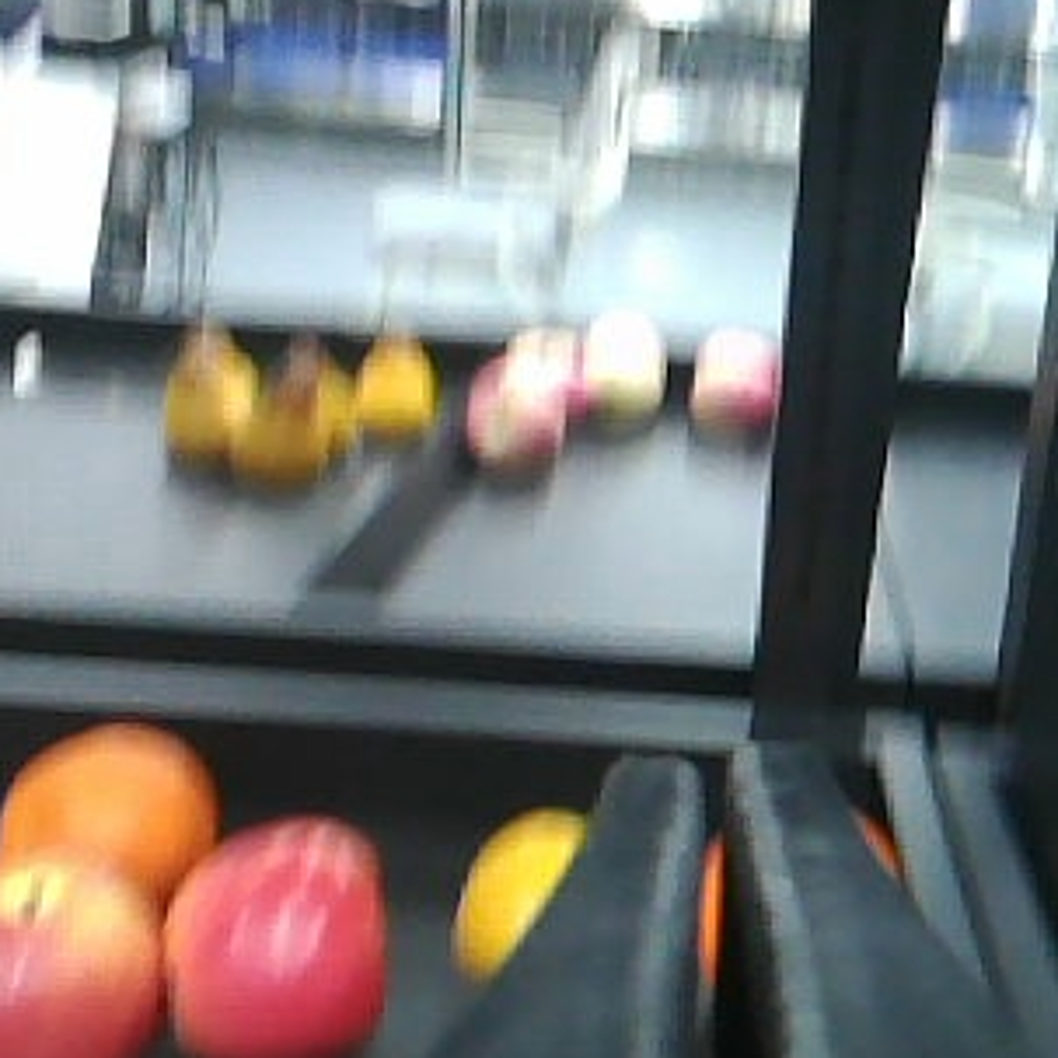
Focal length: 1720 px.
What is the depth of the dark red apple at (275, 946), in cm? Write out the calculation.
Real span ≈ 8.3 cm
Edges: (165, 946), (385, 946)
Span in the image = 385 - 165 = 220 px
Depth = focal length * real span / span in the image = 1720 * 8.3 / 220 = 64.9 cm
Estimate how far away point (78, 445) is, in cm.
141.0
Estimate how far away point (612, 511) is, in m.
1.384
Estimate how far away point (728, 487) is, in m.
1.478
